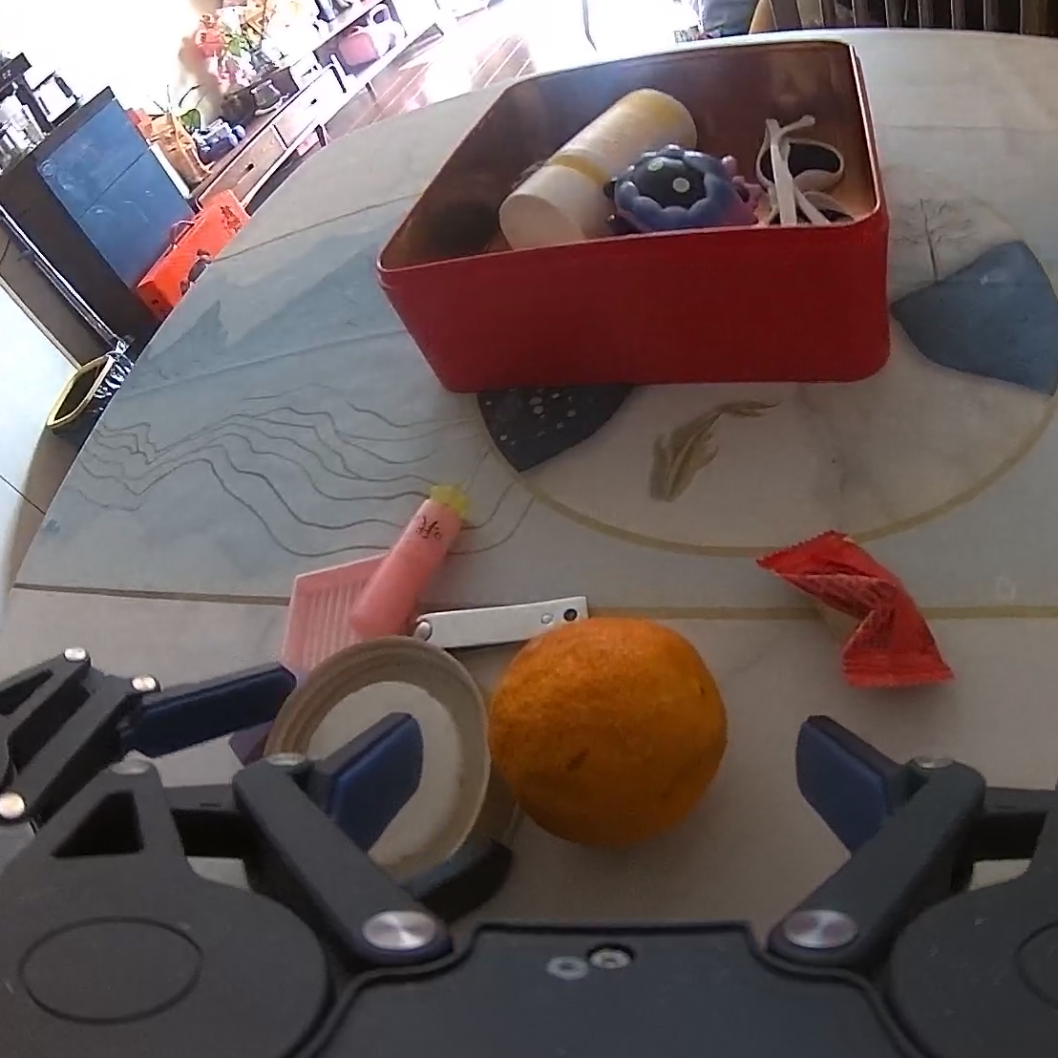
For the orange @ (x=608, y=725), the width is 4.9 cm.
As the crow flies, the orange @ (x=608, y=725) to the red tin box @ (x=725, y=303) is 14.0 cm.
